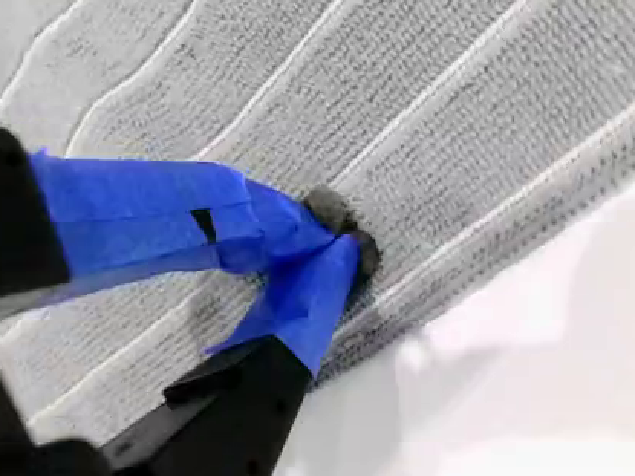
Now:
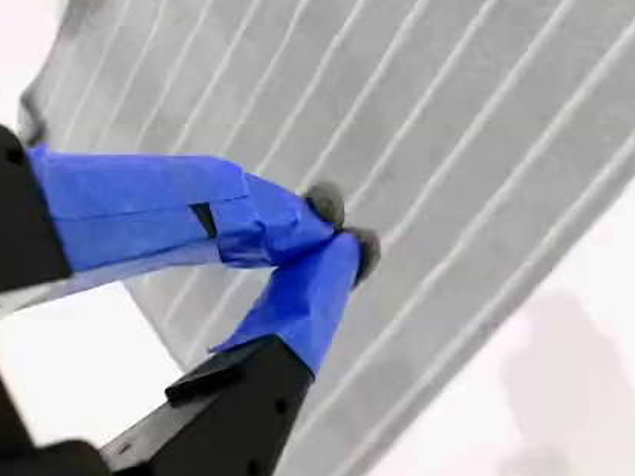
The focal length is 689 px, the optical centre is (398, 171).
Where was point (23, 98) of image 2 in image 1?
out of view
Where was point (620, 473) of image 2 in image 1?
out of view
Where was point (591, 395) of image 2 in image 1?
out of view
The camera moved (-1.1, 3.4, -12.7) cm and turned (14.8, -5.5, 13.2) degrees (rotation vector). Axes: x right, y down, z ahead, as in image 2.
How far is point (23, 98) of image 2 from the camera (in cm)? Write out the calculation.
Same point in image 1: out of view, so can't triangulate
Depth ≈ 38.1 cm
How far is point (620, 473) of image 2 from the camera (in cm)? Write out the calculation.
Same point in image 1: out of view, so can't triangulate
Depth ≈ 23.7 cm
